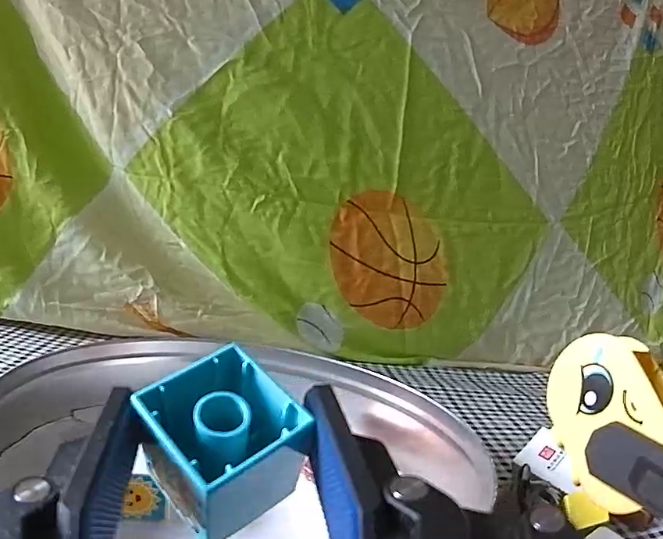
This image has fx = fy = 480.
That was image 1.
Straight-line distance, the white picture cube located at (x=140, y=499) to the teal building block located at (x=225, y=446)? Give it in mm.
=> 144 mm
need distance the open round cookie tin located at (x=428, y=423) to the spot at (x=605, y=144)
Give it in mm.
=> 545 mm
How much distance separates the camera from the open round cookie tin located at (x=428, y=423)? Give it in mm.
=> 291 mm
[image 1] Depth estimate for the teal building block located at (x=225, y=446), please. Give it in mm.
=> 103 mm
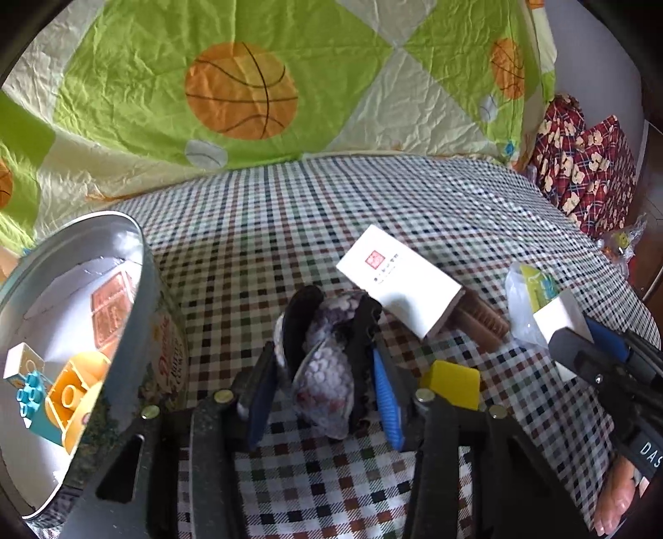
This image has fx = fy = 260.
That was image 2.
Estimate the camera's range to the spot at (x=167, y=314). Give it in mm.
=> 125 mm
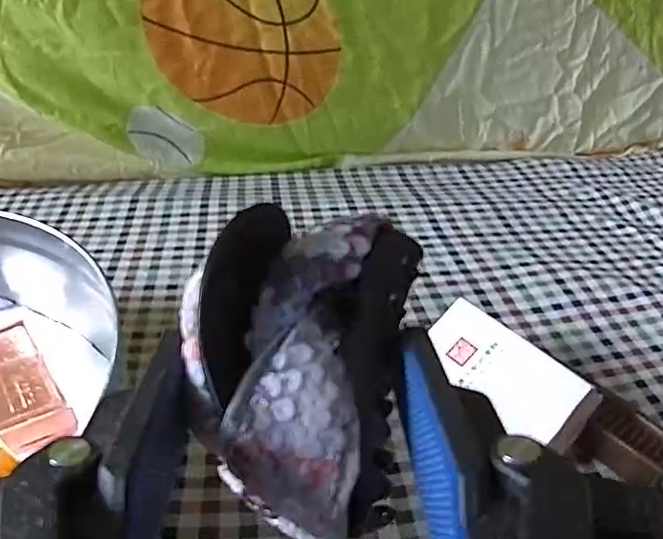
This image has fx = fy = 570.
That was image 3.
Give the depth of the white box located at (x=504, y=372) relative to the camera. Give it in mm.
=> 216 mm
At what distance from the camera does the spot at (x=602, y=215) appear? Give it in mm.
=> 421 mm
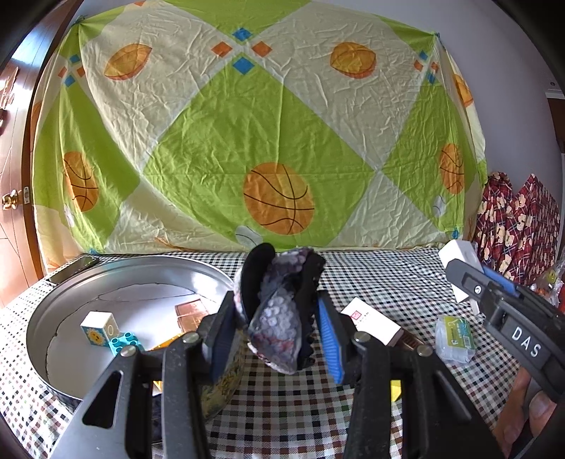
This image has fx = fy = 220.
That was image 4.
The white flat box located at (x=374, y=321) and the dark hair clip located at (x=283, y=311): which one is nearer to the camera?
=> the dark hair clip
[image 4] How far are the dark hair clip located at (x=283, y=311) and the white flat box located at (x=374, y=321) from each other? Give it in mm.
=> 170 mm
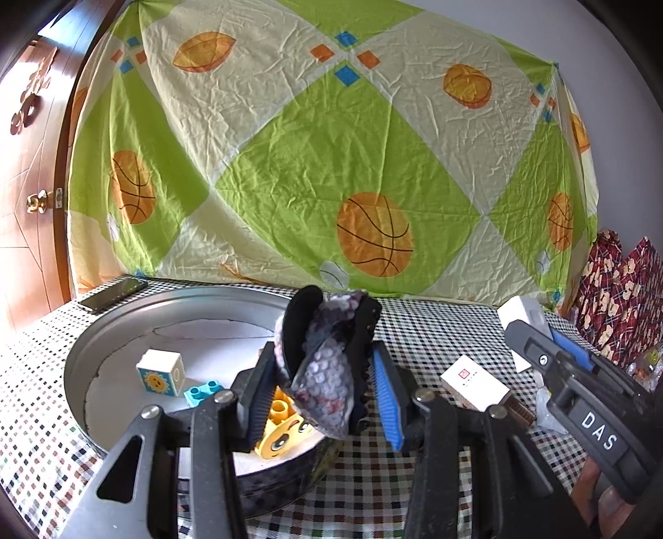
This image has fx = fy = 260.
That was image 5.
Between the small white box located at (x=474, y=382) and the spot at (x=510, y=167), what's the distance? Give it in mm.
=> 487 mm
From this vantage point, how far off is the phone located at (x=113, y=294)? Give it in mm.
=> 355 mm
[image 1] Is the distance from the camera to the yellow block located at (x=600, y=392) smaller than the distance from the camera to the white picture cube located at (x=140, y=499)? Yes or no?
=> yes
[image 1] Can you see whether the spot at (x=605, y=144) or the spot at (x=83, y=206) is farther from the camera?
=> the spot at (x=605, y=144)
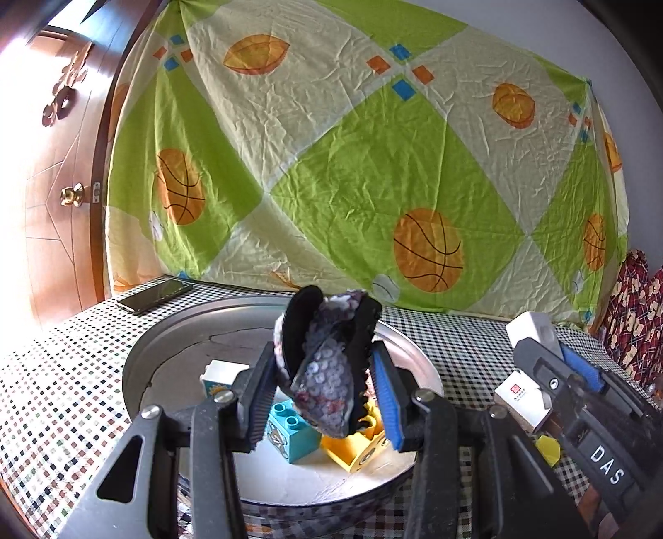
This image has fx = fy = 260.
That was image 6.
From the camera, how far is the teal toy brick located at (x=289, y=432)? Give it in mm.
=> 146 mm
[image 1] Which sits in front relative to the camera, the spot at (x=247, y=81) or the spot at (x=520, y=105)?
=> the spot at (x=247, y=81)
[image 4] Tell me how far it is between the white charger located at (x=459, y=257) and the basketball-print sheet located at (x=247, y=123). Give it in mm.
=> 419 mm
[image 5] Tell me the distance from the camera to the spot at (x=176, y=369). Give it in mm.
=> 201 mm
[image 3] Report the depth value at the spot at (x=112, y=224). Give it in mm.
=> 391 mm
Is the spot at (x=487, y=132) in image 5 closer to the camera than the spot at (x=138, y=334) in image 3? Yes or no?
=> no
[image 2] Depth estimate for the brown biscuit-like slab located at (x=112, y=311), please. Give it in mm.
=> 132 mm
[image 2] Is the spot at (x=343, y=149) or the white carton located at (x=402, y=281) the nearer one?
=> the white carton located at (x=402, y=281)
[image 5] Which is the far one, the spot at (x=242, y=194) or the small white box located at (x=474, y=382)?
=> the spot at (x=242, y=194)
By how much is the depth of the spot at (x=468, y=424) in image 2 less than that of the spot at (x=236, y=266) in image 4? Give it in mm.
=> 369 mm
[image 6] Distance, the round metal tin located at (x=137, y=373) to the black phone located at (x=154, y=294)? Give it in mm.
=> 285 mm
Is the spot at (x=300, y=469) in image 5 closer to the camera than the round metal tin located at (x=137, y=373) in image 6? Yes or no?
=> yes
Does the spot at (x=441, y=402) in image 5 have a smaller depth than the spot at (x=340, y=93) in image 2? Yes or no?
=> yes
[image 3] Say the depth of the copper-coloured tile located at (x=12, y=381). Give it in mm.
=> 208 mm
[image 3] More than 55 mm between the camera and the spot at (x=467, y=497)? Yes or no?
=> yes
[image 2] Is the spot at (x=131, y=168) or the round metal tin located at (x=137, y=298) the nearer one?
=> the round metal tin located at (x=137, y=298)
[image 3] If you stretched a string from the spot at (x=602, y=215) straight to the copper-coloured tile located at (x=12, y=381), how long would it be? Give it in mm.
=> 421 mm
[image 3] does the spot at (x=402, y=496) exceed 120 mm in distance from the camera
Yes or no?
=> yes
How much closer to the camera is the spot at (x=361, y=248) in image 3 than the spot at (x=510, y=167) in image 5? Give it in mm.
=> 292 mm
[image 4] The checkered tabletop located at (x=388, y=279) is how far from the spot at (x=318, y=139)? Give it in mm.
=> 325 mm
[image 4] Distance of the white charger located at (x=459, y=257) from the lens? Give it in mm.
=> 120 mm
